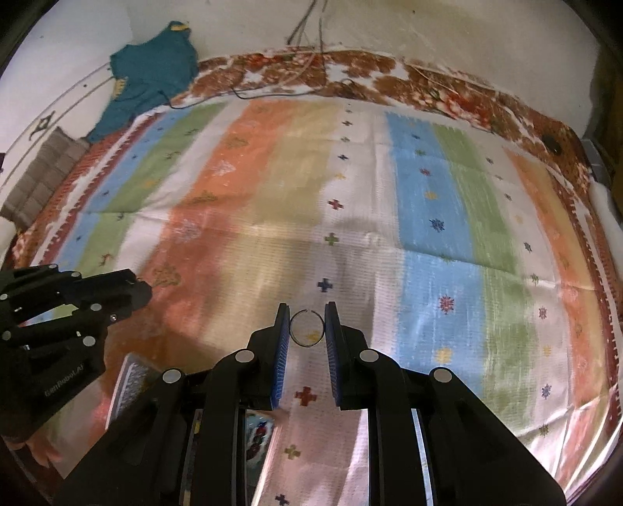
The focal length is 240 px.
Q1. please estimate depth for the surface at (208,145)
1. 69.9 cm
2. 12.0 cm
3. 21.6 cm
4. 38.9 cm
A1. 4.

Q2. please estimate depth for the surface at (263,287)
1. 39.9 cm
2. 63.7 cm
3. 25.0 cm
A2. 3.

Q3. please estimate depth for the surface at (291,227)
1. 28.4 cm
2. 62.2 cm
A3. 1.

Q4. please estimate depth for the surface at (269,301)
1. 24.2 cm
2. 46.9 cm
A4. 1.

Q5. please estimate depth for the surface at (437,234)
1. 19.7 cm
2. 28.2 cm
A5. 2.

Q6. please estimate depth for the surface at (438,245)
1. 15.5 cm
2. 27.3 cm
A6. 2.

